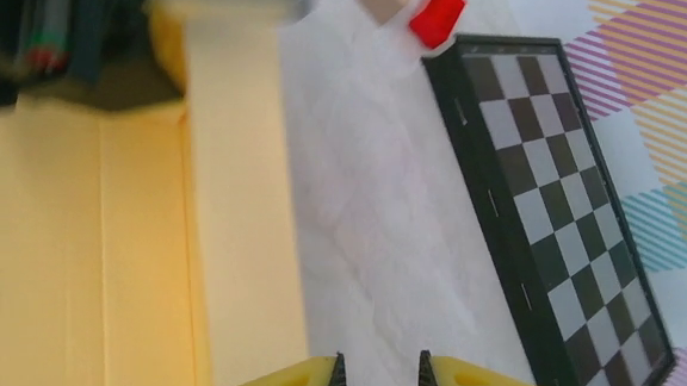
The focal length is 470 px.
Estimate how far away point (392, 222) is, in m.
0.34
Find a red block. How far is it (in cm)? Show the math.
Location: (438, 12)
Edge pixels: (422, 3), (455, 25)
Size in the image = sqrt((455 - 422)^2 + (25 - 3)^2) = 40 px
Real size: about 3.5 cm
Distance from the camera = focal length * real size / size in the image = 470 * 3.5 / 40 = 41.1 cm
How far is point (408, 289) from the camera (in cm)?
32.9
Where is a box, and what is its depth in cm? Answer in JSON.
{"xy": [143, 228], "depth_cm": 22.9}
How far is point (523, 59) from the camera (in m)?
0.43
